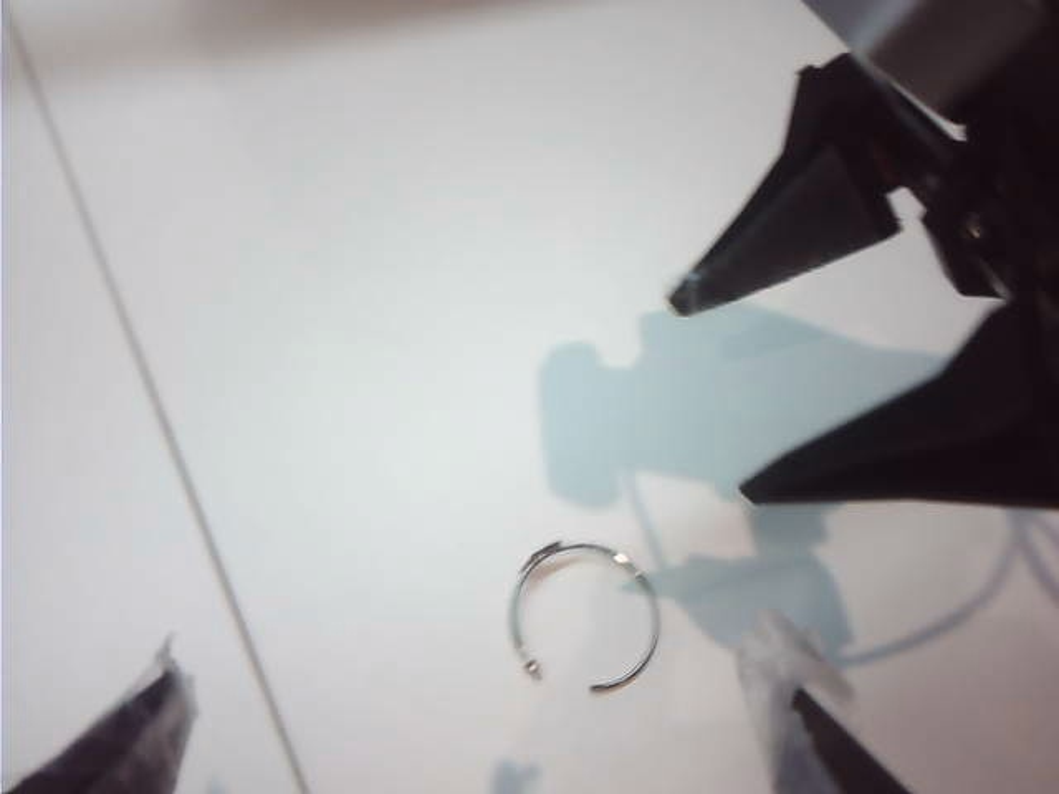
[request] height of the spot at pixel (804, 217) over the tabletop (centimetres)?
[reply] About 12.0 cm.
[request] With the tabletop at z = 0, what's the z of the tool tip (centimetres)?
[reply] About 17.3 cm.
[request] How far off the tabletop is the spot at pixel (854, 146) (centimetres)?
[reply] About 14.3 cm.
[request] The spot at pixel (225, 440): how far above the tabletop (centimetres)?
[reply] About 0.0 cm.
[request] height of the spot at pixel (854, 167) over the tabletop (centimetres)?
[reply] About 13.8 cm.
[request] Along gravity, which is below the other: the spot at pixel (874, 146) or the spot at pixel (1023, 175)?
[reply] The spot at pixel (874, 146).
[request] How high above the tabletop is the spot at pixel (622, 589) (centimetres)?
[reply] About 0.0 cm.
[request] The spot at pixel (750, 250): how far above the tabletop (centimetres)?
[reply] About 10.7 cm.
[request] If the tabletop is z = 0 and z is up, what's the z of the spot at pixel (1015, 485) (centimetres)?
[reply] About 12.9 cm.
